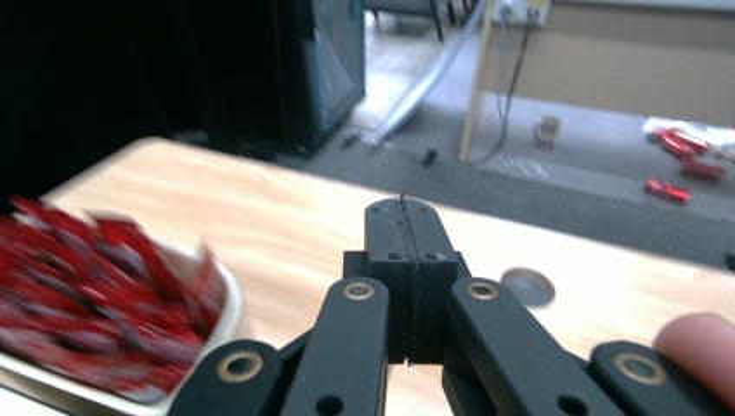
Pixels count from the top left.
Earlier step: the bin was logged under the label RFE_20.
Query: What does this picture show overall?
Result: A black gripper is held over a light wooden table beside a pale container full of shiny red packets, with a carpeted floor and scattered items beyond.
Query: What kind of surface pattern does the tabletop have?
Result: It has a light wood-grain pattern.
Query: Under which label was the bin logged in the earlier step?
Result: The bin was logged under the label RFE_20.
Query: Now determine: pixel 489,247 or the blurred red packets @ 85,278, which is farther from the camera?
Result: Pixel 489,247.
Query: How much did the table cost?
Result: Can't tell from the photo.
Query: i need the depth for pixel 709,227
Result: 1.336 metres.
